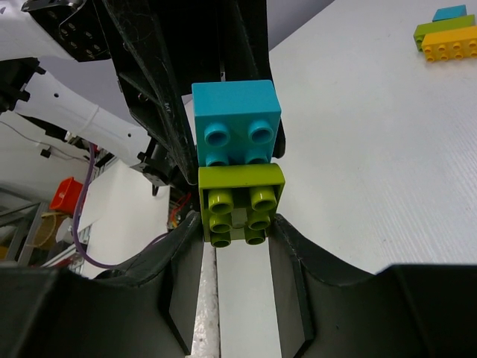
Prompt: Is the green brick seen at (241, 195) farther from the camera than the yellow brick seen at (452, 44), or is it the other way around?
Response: yellow brick

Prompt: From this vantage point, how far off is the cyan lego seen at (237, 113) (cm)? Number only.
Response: 10.1

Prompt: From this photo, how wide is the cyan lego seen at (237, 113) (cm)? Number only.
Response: 3.0

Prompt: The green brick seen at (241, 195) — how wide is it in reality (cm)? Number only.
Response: 3.2

